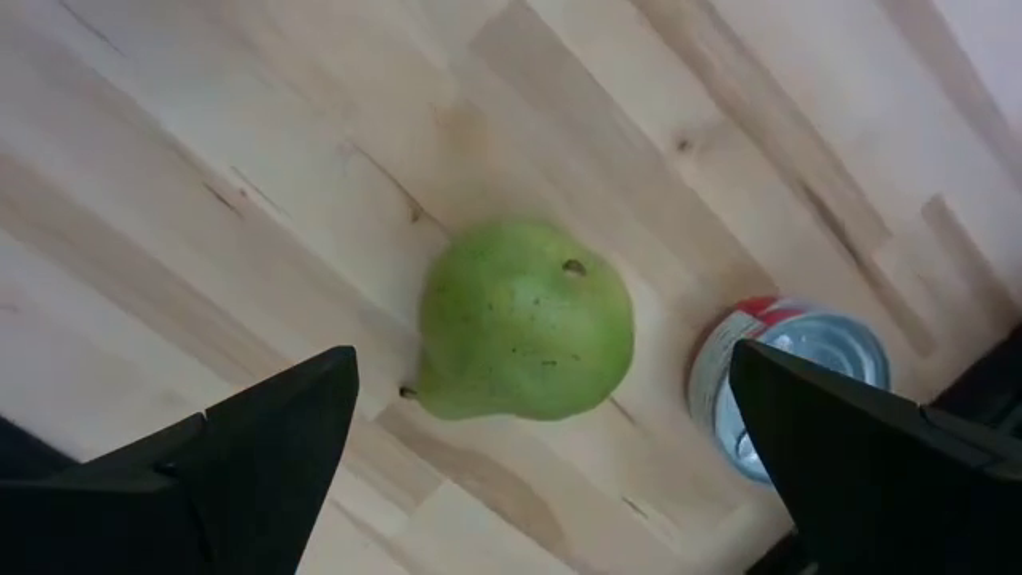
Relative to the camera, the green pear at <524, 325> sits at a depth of 17.1 centimeters.
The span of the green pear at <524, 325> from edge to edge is 7.9 centimeters.
